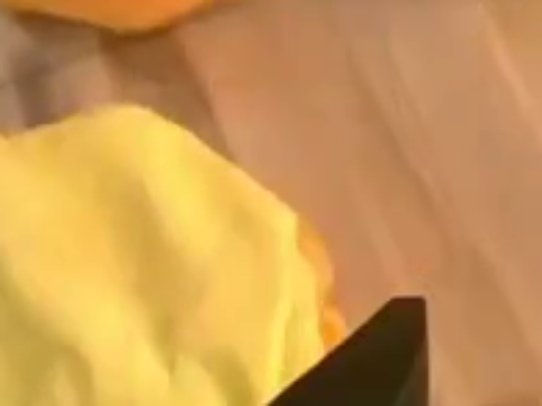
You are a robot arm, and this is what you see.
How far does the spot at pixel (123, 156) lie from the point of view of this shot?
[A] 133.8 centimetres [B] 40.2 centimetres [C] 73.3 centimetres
B
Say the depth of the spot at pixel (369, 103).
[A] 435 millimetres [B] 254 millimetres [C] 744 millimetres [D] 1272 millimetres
A
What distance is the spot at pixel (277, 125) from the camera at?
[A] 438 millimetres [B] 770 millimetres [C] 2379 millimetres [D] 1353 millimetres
A
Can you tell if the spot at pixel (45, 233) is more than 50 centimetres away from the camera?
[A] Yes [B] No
B
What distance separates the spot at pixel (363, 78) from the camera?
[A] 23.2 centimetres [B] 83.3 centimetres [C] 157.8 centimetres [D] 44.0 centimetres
D
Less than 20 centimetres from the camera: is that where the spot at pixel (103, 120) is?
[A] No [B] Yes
A
